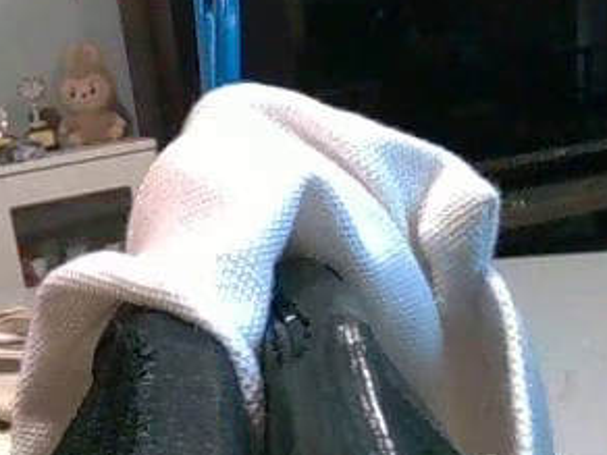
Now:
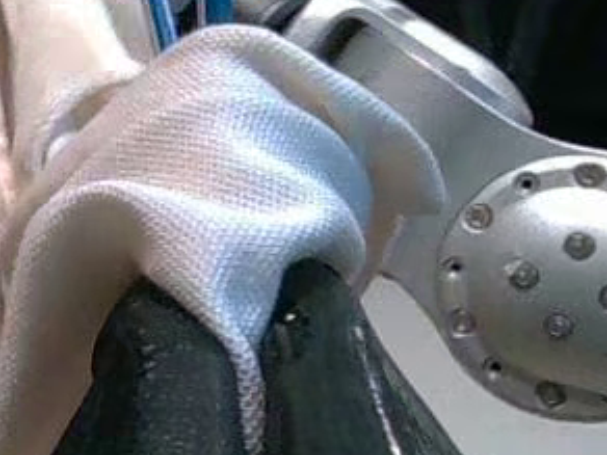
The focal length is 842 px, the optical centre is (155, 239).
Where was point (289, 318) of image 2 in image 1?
on the gripper
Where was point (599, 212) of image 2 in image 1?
out of view
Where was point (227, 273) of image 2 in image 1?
moved
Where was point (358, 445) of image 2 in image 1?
on the gripper
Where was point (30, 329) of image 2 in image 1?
on the gripper
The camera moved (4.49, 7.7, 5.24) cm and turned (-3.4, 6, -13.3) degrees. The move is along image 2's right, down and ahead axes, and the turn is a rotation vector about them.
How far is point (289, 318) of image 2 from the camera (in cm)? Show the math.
Match in image 1: it moves with the camera, so can't triangulate
Depth ~ 7.1 cm
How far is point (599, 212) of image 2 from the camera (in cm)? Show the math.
Match in image 1: out of view, so can't triangulate
Depth ~ 18.1 cm
